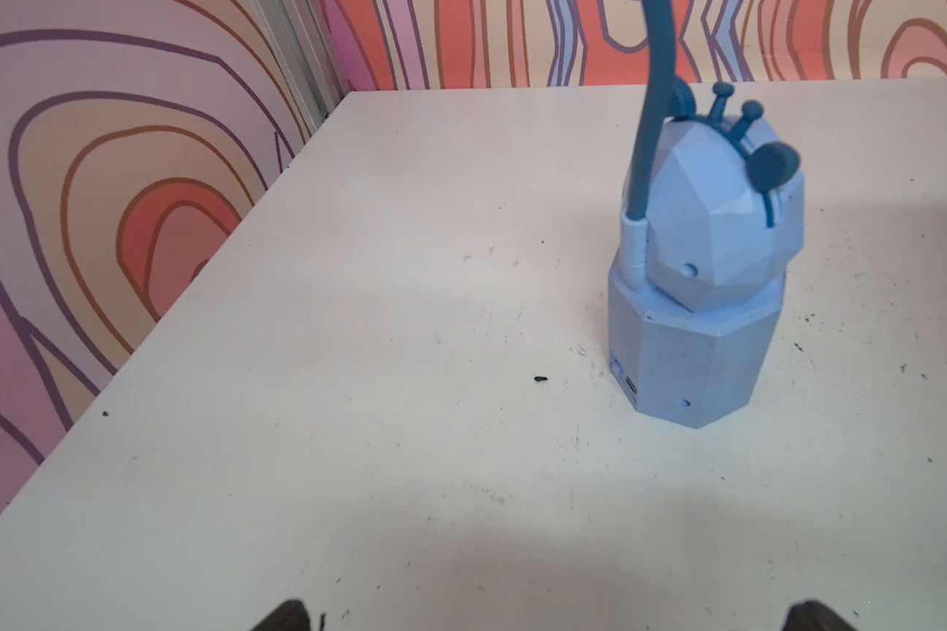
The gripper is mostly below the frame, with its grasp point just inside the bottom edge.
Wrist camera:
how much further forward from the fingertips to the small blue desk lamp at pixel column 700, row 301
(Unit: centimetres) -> 7.2
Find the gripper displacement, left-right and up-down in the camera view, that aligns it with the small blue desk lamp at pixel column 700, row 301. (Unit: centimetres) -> 4.5 right / 3.6 up
